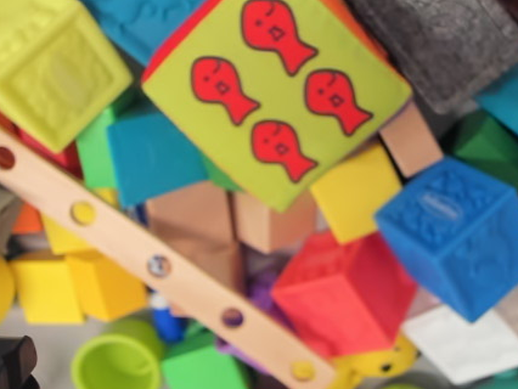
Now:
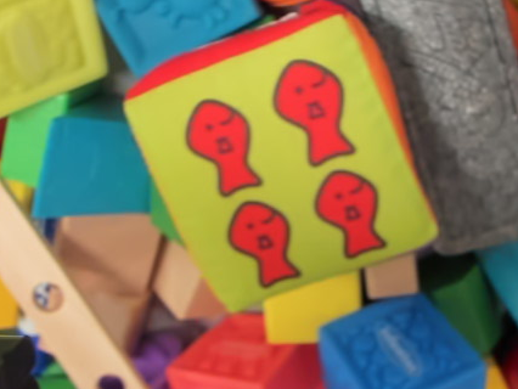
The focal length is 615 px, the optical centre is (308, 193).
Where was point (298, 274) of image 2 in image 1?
[316, 163]
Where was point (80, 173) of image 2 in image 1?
[143, 162]
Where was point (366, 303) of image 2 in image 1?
[405, 182]
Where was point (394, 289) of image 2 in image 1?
[423, 162]
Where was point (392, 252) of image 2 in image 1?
[380, 119]
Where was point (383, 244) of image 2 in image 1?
[371, 116]
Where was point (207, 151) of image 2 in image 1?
[212, 97]
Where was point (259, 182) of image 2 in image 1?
[259, 105]
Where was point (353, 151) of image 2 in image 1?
[317, 52]
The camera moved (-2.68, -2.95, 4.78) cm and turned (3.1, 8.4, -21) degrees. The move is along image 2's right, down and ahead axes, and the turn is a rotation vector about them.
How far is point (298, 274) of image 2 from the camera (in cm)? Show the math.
Match in image 1: (316, 163)
Lens distortion: small
With the camera's turn undone = (316, 163) rotated by (-3.1, -8.4, 21) degrees = (232, 184)
Parallax in y = 184 - 274 = -90 px
Pixels from centre = 184 - 193 = -9 px
Depth = (focal length · move down - pixels from centre · move ahead) / parallax = (615 · (-2.95) - (-9) · 4.78) / (-90) = (-1814.25 - (-43.02)) / (-90) = -1771.23 / (-90) = 19.7 cm
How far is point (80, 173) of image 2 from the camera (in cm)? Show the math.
Match in image 1: (143, 162)
Lens distortion: small
With the camera's turn undone = (143, 162) rotated by (-3.1, -8.4, 21) degrees = (62, 117)
Parallax in y = 117 - 173 = -56 px
Pixels from centre = 117 - 193 = -76 px
Depth = (focal length · move down - pixels from centre · move ahead) / parallax = (615 · (-2.95) - (-76) · 4.78) / (-56) = (-1814.25 - (-363.28)) / (-56) = -1450.97 / (-56) = 25.9 cm
